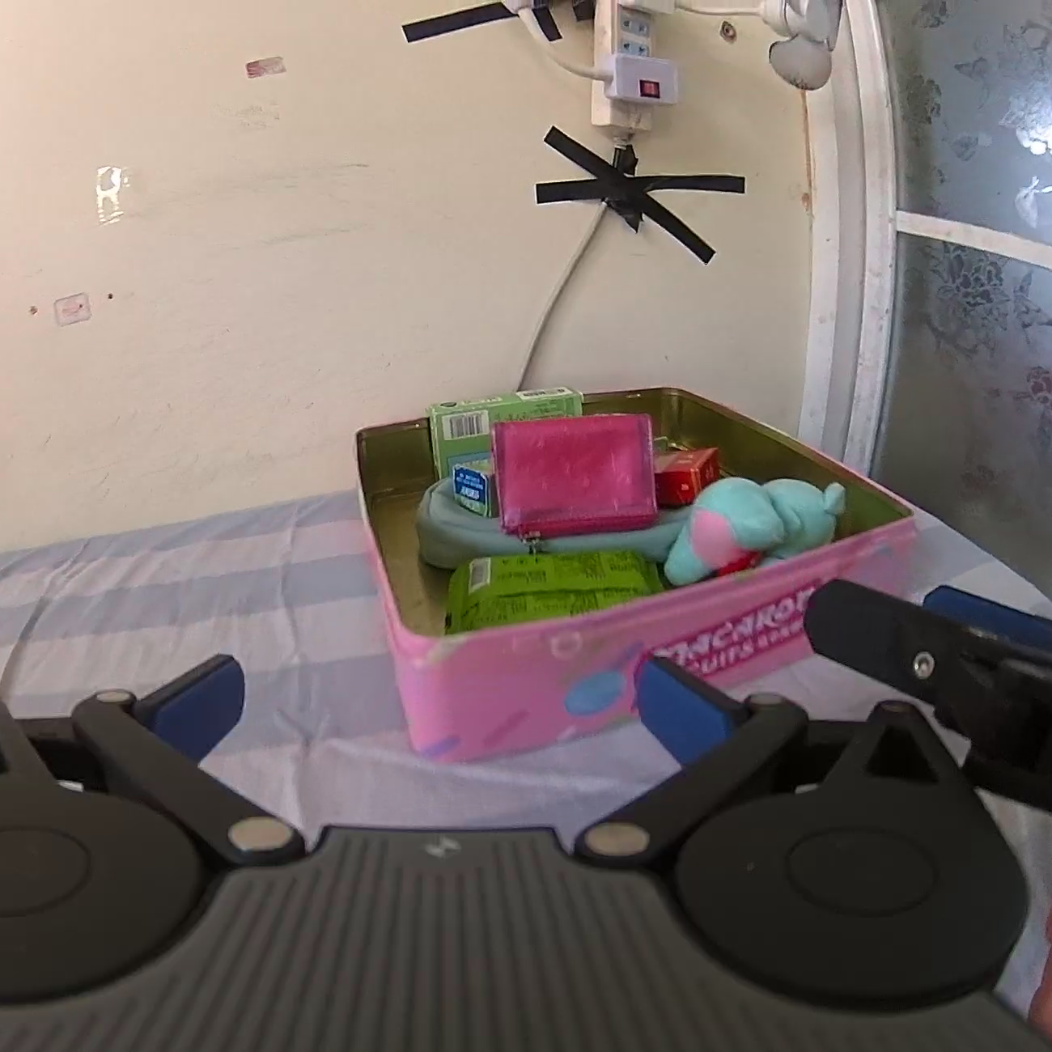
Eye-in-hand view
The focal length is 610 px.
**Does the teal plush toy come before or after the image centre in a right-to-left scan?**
before

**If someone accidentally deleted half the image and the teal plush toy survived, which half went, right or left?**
left

